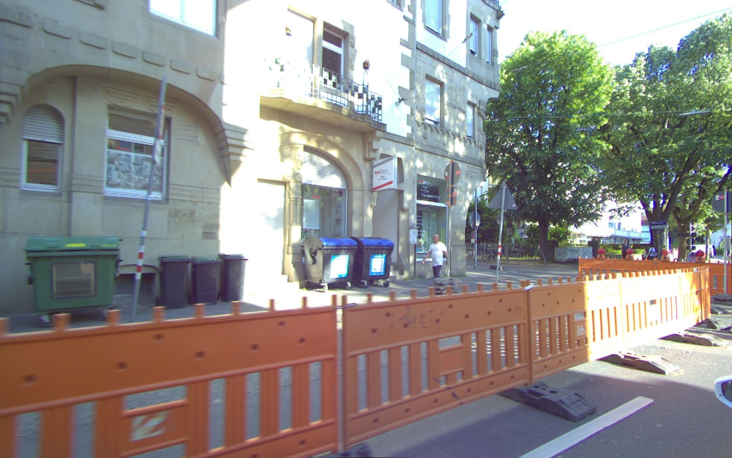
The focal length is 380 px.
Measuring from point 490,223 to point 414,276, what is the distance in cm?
2390

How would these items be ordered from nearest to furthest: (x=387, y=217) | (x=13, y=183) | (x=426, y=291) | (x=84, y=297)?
(x=84, y=297) < (x=13, y=183) < (x=426, y=291) < (x=387, y=217)

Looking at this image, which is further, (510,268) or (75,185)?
(510,268)

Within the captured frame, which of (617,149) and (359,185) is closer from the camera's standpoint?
(359,185)

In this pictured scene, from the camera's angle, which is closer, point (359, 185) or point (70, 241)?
point (70, 241)

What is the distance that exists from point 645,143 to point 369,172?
2455 centimetres

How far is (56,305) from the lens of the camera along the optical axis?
618cm

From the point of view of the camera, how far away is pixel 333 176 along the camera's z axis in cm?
1218

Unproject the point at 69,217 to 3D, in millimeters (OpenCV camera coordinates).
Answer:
(-5805, -270, 7287)

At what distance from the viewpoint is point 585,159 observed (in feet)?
76.7

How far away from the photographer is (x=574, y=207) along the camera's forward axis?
22.6m

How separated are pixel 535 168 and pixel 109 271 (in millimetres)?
23210

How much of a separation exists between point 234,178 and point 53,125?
3529 millimetres

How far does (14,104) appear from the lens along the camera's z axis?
6.78m

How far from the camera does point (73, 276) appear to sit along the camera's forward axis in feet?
20.6

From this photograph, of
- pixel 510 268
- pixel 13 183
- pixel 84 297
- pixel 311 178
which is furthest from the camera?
pixel 510 268

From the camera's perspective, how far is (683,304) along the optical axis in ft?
21.4

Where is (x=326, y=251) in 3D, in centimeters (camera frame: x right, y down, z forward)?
(-115, 50, 1010)

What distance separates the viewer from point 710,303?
8.84m

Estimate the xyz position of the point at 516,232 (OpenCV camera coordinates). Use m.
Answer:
(18.58, 0.10, 47.13)

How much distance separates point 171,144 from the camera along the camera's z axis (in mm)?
8521

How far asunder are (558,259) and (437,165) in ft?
54.1

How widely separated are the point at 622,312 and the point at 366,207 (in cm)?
826
